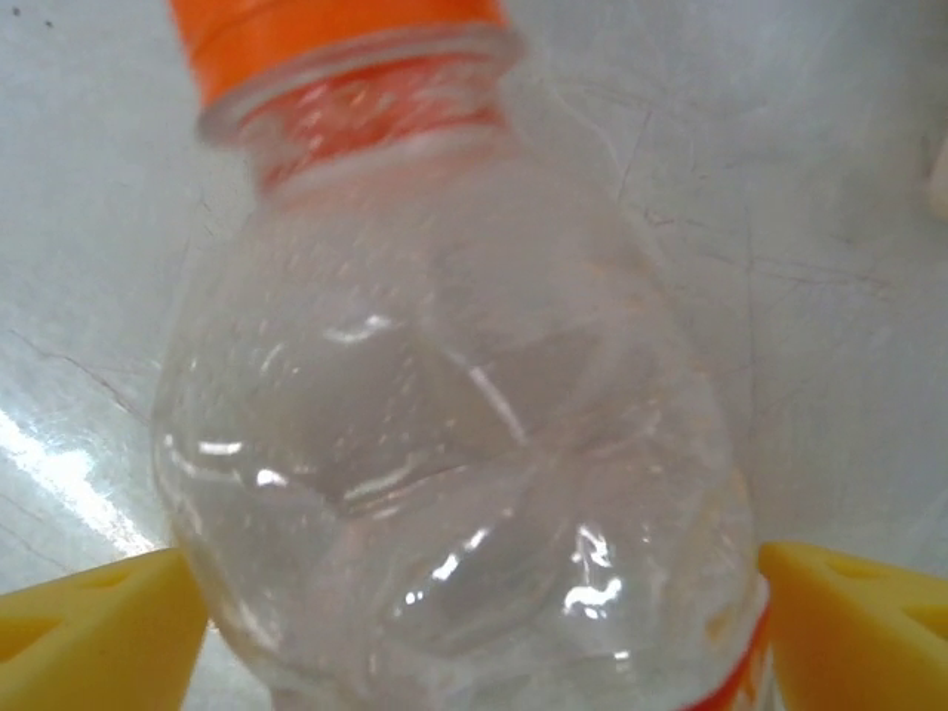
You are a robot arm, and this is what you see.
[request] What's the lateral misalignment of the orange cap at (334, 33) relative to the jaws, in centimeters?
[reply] Left: 2 centimeters
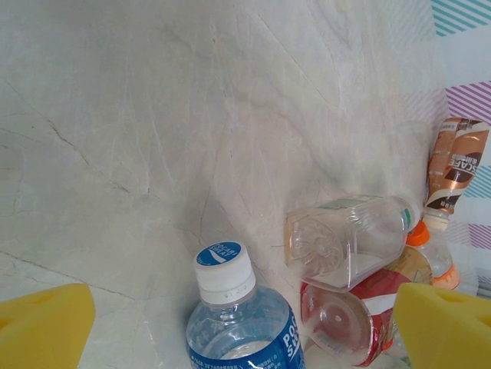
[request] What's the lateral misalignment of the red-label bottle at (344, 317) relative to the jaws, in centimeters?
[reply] Right: 8 centimeters
